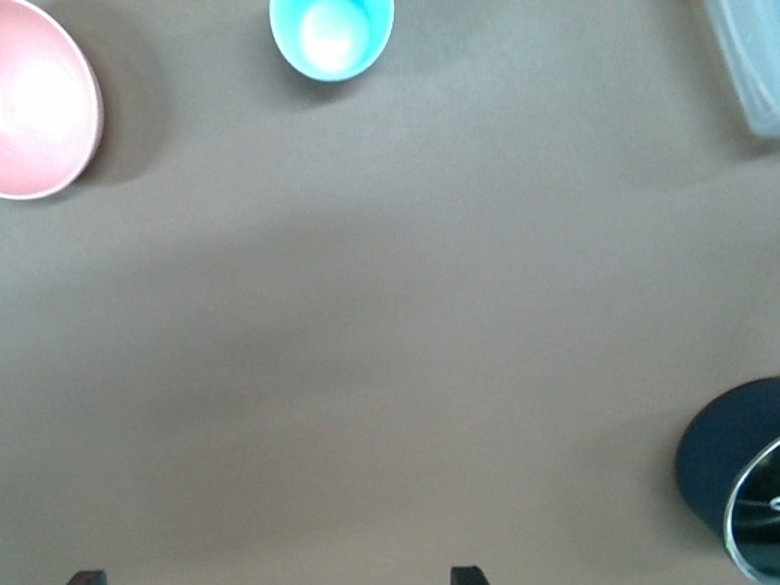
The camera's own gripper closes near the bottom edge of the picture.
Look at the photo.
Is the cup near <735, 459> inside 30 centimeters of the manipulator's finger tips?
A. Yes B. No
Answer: B. No
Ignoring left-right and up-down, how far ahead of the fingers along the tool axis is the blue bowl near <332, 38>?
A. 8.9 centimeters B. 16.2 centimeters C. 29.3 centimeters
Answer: C. 29.3 centimeters
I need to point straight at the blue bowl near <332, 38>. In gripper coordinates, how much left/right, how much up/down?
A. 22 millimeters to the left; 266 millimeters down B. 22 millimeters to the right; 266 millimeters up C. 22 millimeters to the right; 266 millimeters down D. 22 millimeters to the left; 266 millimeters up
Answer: B. 22 millimeters to the right; 266 millimeters up
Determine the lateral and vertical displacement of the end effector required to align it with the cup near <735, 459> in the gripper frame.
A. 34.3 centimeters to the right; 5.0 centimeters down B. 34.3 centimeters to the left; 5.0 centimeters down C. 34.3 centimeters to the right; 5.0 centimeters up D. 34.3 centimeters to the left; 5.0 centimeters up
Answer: A. 34.3 centimeters to the right; 5.0 centimeters down
